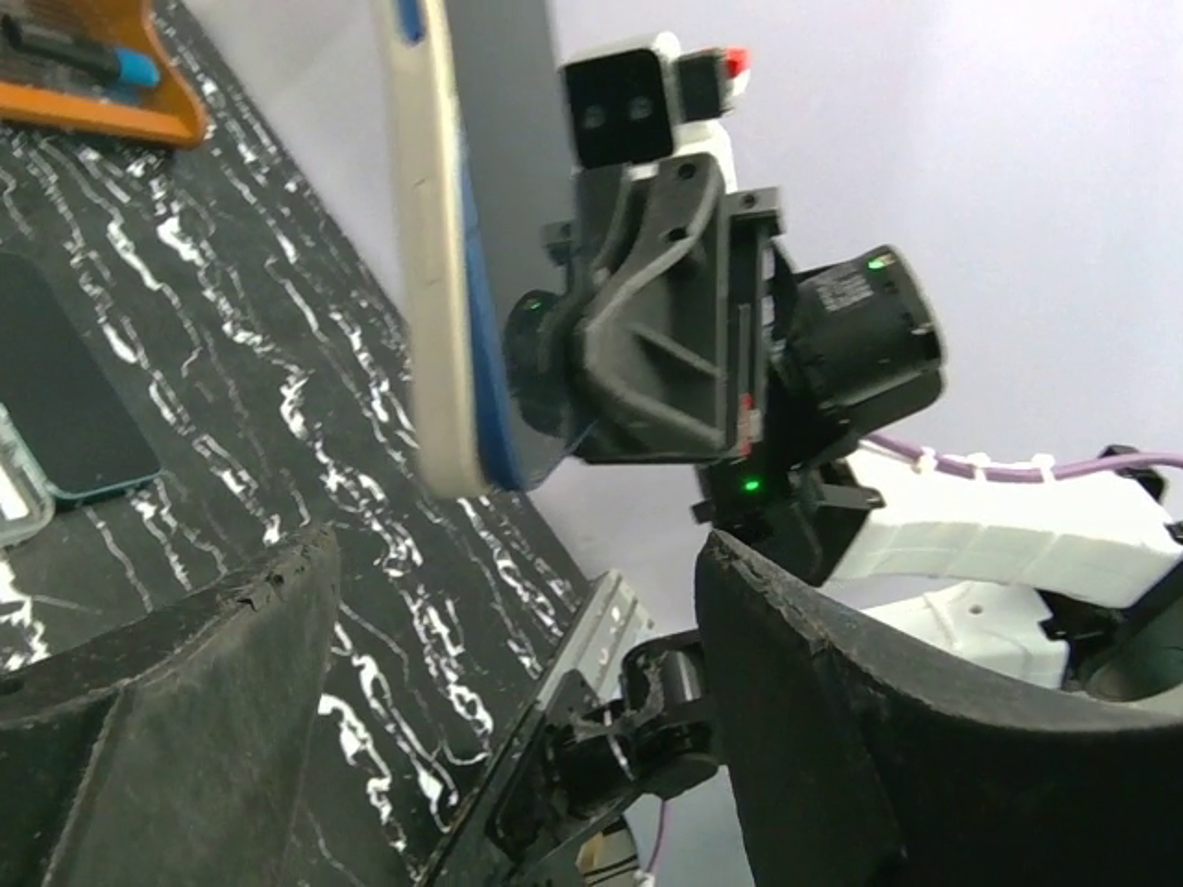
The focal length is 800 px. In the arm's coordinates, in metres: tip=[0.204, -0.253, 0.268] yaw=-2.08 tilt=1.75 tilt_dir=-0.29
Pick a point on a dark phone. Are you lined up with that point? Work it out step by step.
Dark phone: at (76, 425)
Where the gripper would land if it went straight down: left of the picture
Error right in the picture ≈ -0.055 m, ignoring height (the point only appears right of the landing spot because of the viewpoint)
Error up in the picture ≈ 0.220 m
Picture right, in the arm's axes = (cos(yaw), sin(yaw)) = (cos(-2.08), sin(-2.08)) = (-0.487, -0.873)
Picture up, in the arm's axes = (-sin(yaw), cos(yaw)) = (0.873, -0.487)
Move = error right × picture right + error up × picture up = -0.055 × (-0.487, -0.873) + 0.220 × (0.873, -0.487) = (0.219, -0.059) m
Goal = tip + move = (0.204, -0.253) + (0.219, -0.059) = (0.423, -0.312) m
Distance to move = √(0.219² + (-0.059)²) = 0.227 m
Lined up (within 0.02 m)? 0.227 ≥ 0.02, so no
